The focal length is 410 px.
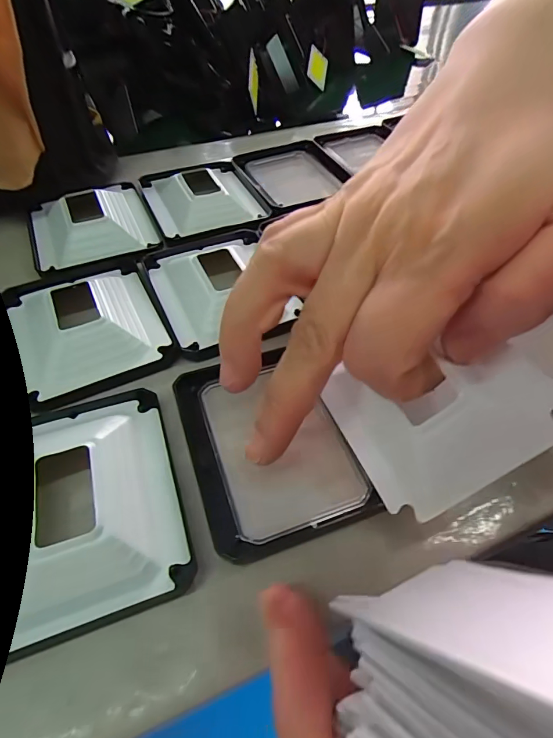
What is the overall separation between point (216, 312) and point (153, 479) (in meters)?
0.082

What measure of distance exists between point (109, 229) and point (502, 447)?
0.720 ft

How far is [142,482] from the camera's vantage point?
0.466ft

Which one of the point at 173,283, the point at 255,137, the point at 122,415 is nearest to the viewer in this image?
the point at 122,415

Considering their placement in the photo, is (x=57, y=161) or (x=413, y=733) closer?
(x=413, y=733)

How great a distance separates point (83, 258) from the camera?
0.221 metres

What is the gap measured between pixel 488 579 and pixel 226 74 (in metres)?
0.429

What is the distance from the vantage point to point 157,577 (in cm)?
12.9

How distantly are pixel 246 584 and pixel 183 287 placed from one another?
14.3 centimetres

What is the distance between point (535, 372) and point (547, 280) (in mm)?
33

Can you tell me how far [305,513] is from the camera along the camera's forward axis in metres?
0.153

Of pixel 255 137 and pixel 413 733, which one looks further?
pixel 255 137

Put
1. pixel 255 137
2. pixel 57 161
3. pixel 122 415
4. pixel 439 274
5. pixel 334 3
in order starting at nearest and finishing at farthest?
1. pixel 439 274
2. pixel 122 415
3. pixel 57 161
4. pixel 255 137
5. pixel 334 3

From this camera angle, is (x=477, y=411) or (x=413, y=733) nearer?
(x=413, y=733)

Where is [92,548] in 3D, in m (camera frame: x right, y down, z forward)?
(-0.056, 0.055, 0.125)

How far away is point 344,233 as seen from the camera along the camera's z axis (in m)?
0.130

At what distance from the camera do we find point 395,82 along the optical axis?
1.729 ft

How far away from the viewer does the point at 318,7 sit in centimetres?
44.4

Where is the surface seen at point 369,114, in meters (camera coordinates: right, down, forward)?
(0.122, -0.337, 0.542)

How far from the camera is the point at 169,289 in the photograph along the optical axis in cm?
21.6

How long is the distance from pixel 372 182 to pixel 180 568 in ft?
0.457

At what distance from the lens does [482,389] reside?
0.130 m

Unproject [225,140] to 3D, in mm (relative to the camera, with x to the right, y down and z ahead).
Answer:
(-42, -189, 340)
